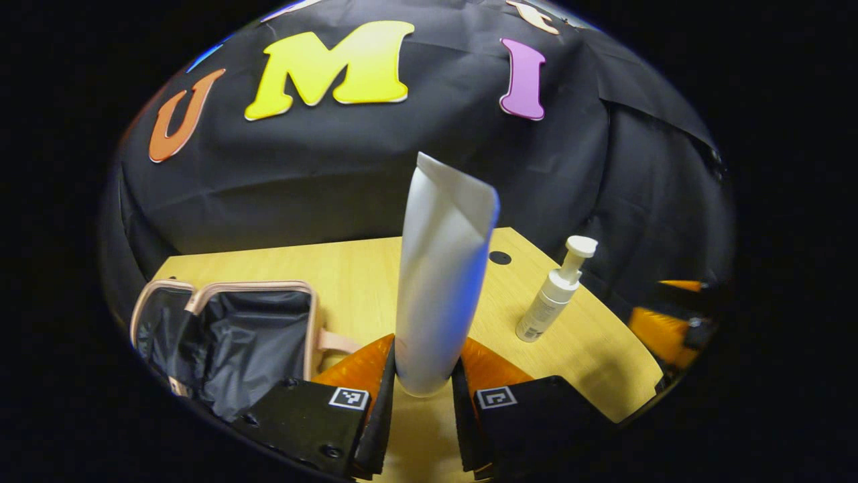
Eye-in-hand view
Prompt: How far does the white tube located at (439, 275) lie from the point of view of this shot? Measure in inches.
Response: 3.0 in

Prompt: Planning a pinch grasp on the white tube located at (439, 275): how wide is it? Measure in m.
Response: 0.035 m

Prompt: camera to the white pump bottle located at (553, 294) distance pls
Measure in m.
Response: 0.207 m

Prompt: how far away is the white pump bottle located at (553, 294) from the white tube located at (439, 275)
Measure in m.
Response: 0.198 m

